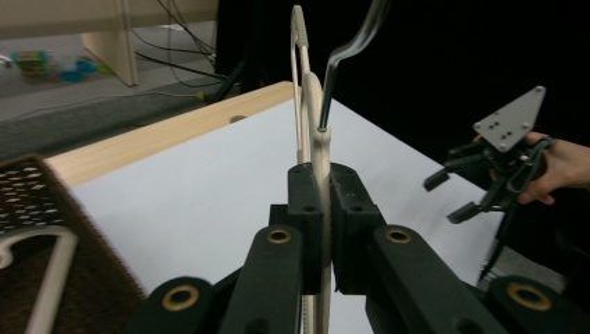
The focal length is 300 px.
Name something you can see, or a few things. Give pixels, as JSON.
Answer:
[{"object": "metal hook", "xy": [352, 42]}, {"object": "hanger", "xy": [320, 149]}]

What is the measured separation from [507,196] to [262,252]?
1.335 feet

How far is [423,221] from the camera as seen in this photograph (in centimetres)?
52.3

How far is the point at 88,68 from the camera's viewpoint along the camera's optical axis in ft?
5.79

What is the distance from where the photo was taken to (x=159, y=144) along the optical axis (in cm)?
54.4

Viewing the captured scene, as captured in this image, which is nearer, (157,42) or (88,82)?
(88,82)

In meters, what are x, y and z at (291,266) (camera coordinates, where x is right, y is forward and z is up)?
(-0.001, 0.061, -0.020)

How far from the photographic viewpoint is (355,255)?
7.9cm

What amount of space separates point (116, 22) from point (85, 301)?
1.61 m

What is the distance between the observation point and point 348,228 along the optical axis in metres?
0.08

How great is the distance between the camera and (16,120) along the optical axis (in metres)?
1.36

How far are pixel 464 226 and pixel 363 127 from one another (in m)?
0.29

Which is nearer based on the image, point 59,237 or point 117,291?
point 117,291

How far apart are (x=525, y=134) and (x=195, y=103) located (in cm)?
169.1

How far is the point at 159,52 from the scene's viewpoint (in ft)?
6.92

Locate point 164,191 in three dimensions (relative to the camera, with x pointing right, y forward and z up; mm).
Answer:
(-193, 447, -36)

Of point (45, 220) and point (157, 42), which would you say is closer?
point (45, 220)

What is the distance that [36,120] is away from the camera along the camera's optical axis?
4.552 feet
